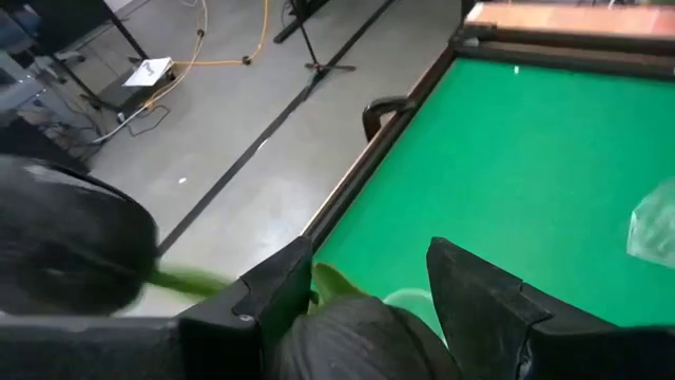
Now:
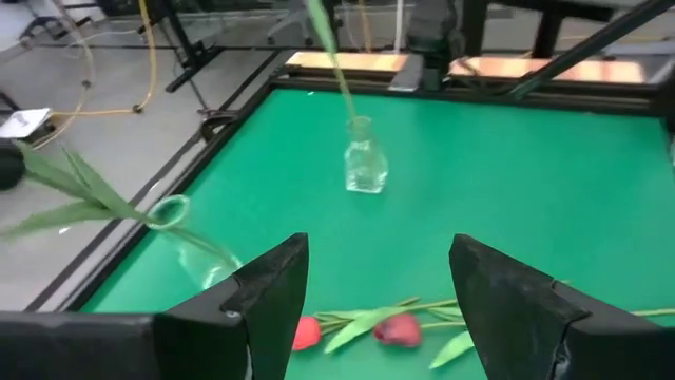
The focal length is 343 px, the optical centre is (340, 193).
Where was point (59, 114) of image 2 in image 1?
[178, 63]
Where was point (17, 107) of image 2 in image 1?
[145, 55]
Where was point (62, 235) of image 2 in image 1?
[182, 185]
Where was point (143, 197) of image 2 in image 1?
[253, 154]
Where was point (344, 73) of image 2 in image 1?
[567, 39]
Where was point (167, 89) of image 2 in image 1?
[275, 39]
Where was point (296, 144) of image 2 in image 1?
[509, 152]
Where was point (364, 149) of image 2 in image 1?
out of view
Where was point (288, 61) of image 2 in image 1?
[469, 17]
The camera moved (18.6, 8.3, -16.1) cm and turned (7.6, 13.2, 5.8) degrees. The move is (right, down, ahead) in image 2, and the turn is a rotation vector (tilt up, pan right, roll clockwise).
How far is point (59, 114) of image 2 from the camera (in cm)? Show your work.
Match in image 1: (178, 63)
Lens distortion: small
Corrected for the turn = (178, 63) rotated by (-7.6, -13.2, -5.8) degrees = (65, 120)
Shift in x = 65 - 59 = 6 px, too small to triangulate
Depth: about 274.2 cm
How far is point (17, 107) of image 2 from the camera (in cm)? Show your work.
Match in image 1: (145, 55)
Lens distortion: small
Corrected for the turn = (145, 55) rotated by (-7.6, -13.2, -5.8) degrees = (21, 113)
Shift in y = 113 - 107 = 6 px, too small to triangulate
Depth: about 263.8 cm
